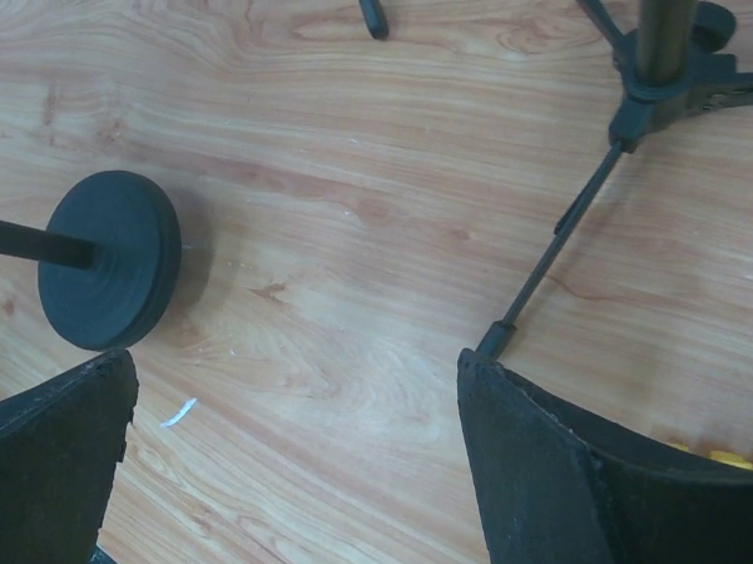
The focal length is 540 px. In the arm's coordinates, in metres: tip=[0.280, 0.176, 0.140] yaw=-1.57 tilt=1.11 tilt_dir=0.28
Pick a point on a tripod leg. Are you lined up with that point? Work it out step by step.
Tripod leg: pixel (503, 329)
Spot straight below the gripper: (433, 372)
Error right in the image ≈ 0.037 m
Error up in the image ≈ 0.017 m
Image right, in the arm's axes = (cos(yaw), sin(yaw)) = (cos(-1.57), sin(-1.57)) = (0.001, -1.000)
Image up, in the arm's axes = (-sin(yaw), cos(yaw)) = (1.000, 0.001)
Move = error right × image right + error up × image up = 0.037 × (0.001, -1.000) + 0.017 × (1.000, 0.001) = (0.017, -0.037) m
Goal = tip + move = (0.280, 0.176) + (0.017, -0.037) = (0.297, 0.139) m
Distance to move = √(0.017² + (-0.037)²) = 0.041 m
Lined up (within 0.02 m)? 0.041 ≥ 0.02, so no
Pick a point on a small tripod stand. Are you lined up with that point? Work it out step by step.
Small tripod stand: pixel (683, 82)
Spot straight below the gripper: (433, 372)
Error right in the image ≈ 0.108 m
Error up in the image ≈ 0.095 m
Image right, in the arm's axes = (cos(yaw), sin(yaw)) = (cos(-1.57), sin(-1.57)) = (0.001, -1.000)
Image up, in the arm's axes = (-sin(yaw), cos(yaw)) = (1.000, 0.001)
Move = error right × image right + error up × image up = 0.108 × (0.001, -1.000) + 0.095 × (1.000, 0.001) = (0.095, -0.108) m
Goal = tip + move = (0.280, 0.176) + (0.095, -0.108) = (0.375, 0.068) m
Distance to move = √(0.095² + (-0.108)²) = 0.144 m
Lined up (within 0.02 m)? 0.144 ≥ 0.02, so no
